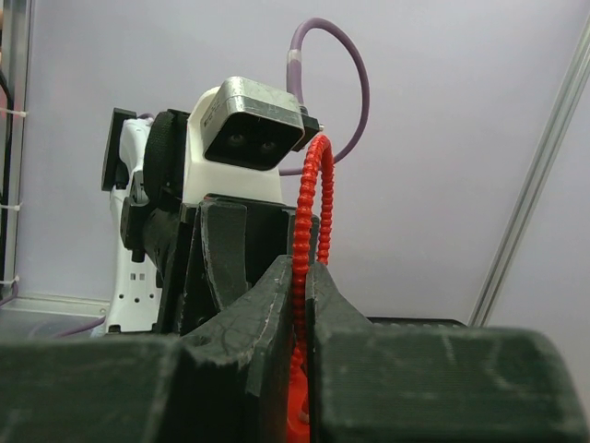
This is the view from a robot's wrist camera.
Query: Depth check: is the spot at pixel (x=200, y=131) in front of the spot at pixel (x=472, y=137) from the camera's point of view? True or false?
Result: true
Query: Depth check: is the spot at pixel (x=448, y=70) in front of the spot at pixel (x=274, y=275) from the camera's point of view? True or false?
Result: false
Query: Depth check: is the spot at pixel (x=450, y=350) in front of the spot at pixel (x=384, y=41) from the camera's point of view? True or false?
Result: true
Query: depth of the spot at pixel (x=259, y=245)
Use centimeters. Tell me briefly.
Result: Close to 21.1 cm.
